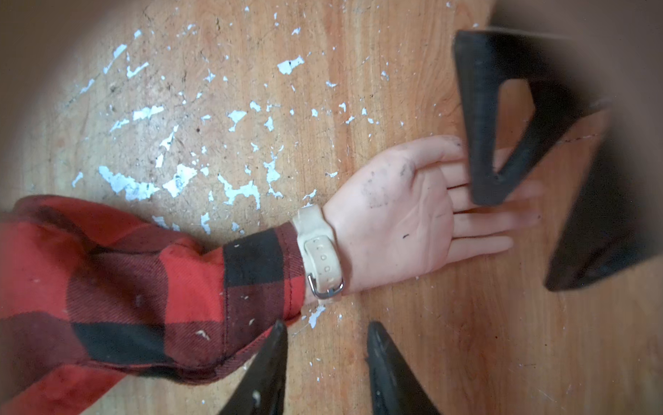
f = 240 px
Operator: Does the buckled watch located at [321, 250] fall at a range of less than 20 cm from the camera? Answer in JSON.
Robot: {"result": true}
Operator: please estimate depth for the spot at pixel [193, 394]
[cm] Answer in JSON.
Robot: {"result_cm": 17.4}
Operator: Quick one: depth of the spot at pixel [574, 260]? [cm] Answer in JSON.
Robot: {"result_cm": 7.4}
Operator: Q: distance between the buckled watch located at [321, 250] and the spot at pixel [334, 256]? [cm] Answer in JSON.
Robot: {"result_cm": 0.8}
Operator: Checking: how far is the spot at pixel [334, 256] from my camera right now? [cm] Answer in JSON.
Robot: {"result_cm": 13.9}
